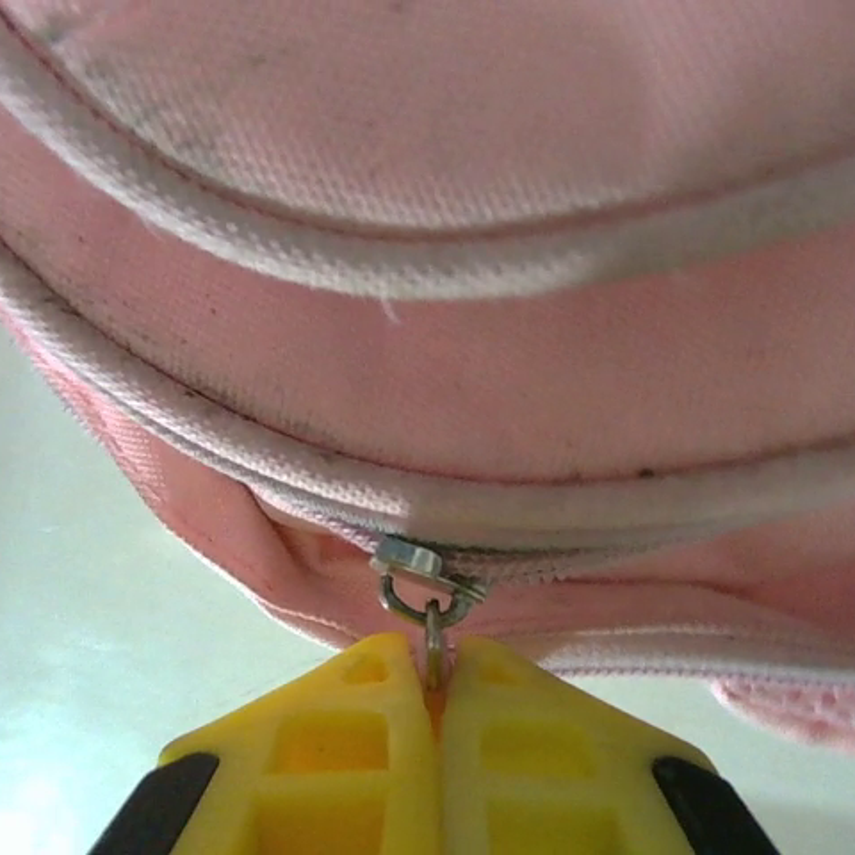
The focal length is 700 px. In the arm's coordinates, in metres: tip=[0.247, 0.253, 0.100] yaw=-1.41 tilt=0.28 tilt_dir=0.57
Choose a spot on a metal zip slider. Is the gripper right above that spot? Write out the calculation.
Metal zip slider: pixel (403, 560)
Going straight down, the gripper lands at: (445, 629)
Gap right in the image ≈ -0.005 m
Gap up in the image ≈ 0.012 m
Image right, in the arm's axes = (cos(yaw), sin(yaw)) = (cos(-1.41), sin(-1.41)) = (0.160, -0.987)
Image up, in the arm's axes = (-sin(yaw), cos(yaw)) = (0.987, 0.160)
Move = gap right * image right + gap up * image up = -0.005 * (0.160, -0.987) + 0.012 * (0.987, 0.160) = (0.011, 0.007) m
New position = tip + move = (0.247, 0.253) + (0.011, 0.007) = (0.258, 0.260) m
Distance to move = sqrt(0.011^2 + 0.007^2) = 0.013 m
Lined up (within 0.02 m)? 0.013 < 0.02, so yes
